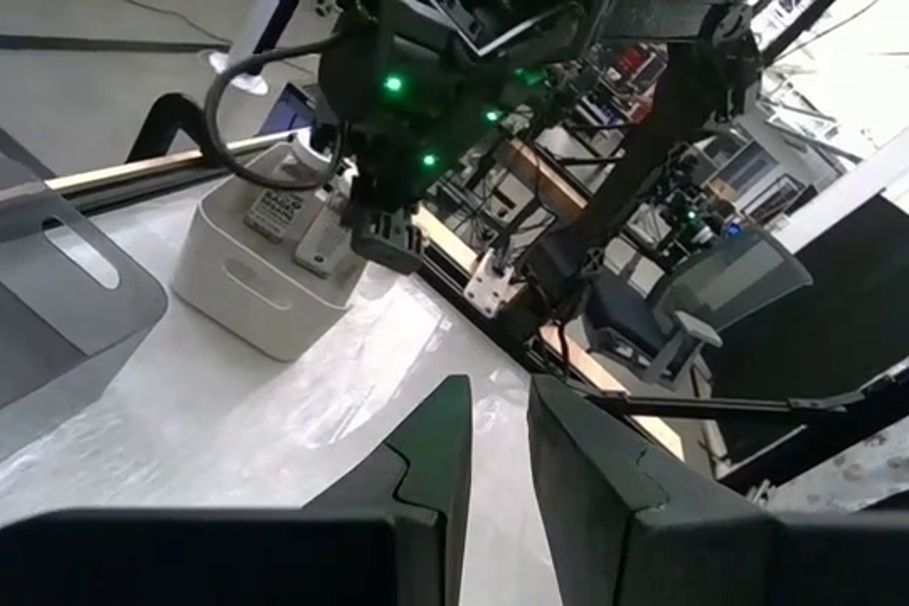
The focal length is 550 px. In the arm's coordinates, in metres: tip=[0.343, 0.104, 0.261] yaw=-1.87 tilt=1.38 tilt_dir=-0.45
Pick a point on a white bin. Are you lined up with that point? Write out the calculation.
White bin: at (243, 283)
Going straight down, the gripper lands: below the image
Error right in the image ≈ -0.056 m
Error up in the image ≈ 0.261 m
Image right, in the arm's axes = (cos(yaw), sin(yaw)) = (cos(-1.87), sin(-1.87)) = (-0.295, -0.956)
Image up, in the arm's axes = (-sin(yaw), cos(yaw)) = (0.956, -0.295)
Move = error right × image right + error up × image up = -0.056 × (-0.295, -0.956) + 0.261 × (0.956, -0.295) = (0.266, -0.023) m
Target = tip + move = (0.343, 0.104) + (0.266, -0.023) = (0.609, 0.081) m
Distance to move = √(0.266² + (-0.023)²) = 0.267 m
Lined up (within 0.02 m)? 0.267 ≥ 0.02, so no
